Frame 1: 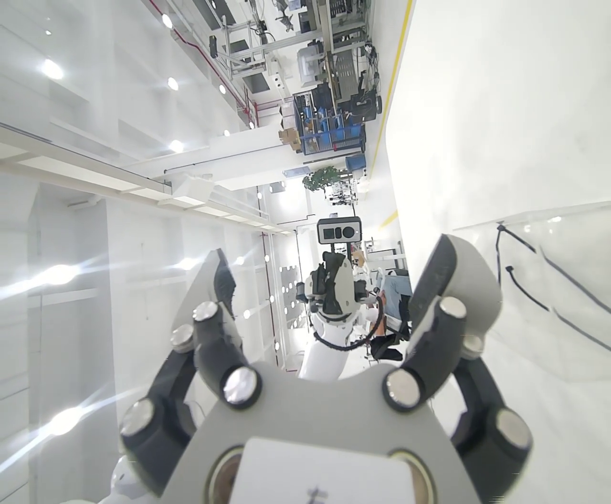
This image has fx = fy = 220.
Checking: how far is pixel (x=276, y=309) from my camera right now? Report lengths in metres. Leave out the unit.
6.8

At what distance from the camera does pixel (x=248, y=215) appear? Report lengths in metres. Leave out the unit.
6.3

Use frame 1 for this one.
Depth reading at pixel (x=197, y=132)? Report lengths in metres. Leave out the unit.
5.3

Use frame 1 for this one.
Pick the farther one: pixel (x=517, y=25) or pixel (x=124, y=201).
pixel (x=124, y=201)

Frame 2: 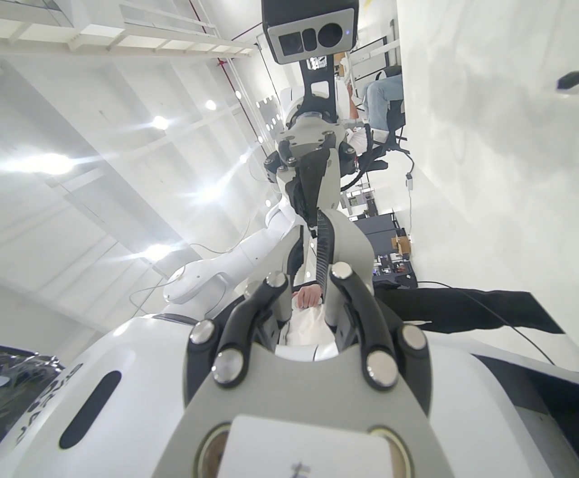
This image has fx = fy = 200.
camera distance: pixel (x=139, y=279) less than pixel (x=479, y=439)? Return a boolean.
false

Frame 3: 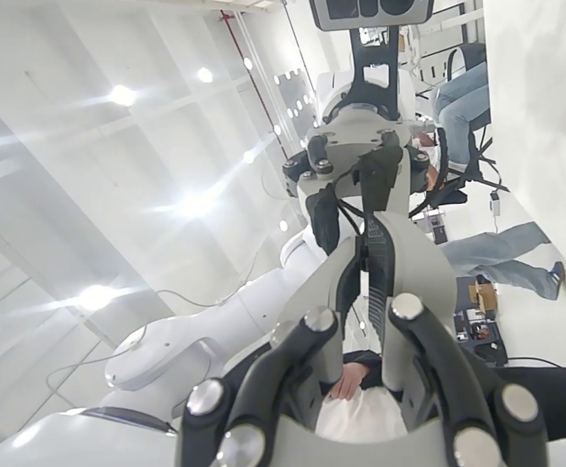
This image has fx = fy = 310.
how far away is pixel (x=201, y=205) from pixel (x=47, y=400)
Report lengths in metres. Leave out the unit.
3.1

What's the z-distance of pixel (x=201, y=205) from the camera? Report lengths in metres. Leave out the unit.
5.8

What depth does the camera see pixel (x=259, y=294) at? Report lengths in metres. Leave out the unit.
0.5

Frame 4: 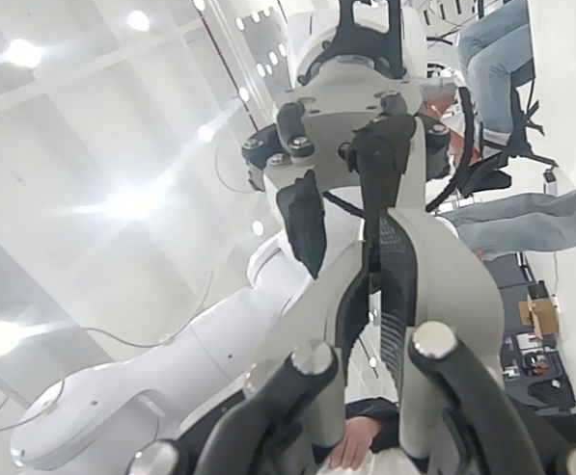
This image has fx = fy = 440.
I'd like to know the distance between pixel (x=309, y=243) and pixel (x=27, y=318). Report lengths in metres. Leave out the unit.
5.5

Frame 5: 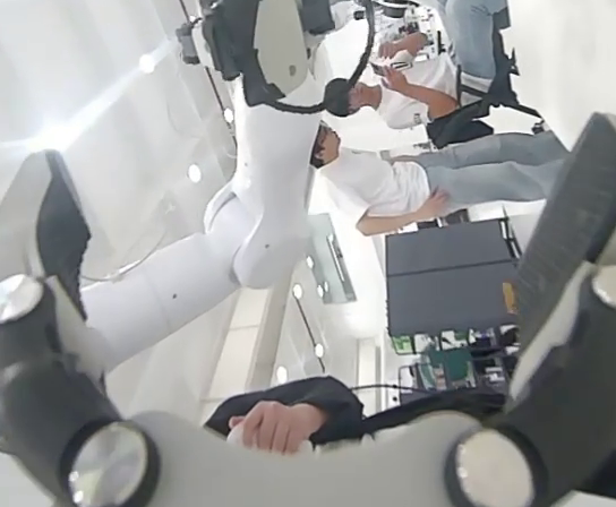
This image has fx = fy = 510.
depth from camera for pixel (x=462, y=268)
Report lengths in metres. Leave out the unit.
4.9

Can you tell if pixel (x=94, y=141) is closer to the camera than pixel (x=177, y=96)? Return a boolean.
true

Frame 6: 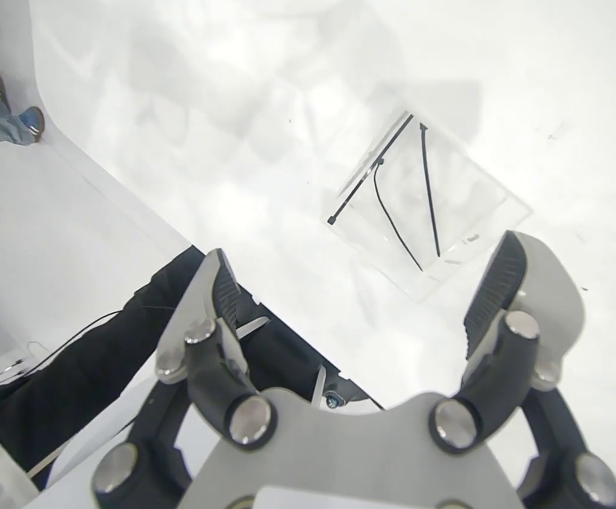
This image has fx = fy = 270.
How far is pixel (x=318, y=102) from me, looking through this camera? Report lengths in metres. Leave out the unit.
0.2

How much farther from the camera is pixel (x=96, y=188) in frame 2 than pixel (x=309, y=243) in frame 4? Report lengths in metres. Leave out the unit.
3.6

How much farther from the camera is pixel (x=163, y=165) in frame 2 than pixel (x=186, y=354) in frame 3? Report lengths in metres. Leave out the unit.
3.8

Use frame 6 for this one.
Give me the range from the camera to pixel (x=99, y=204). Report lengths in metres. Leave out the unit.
1.8

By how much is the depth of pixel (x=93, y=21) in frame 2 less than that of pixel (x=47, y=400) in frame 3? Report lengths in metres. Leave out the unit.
1.4

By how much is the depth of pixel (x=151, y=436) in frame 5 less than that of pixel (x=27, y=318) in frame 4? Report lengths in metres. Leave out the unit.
4.9

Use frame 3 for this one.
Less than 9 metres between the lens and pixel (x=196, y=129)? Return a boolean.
true

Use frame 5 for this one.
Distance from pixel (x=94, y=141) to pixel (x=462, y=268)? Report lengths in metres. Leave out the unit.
4.1

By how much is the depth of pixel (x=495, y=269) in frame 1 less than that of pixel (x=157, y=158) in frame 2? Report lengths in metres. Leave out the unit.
4.1

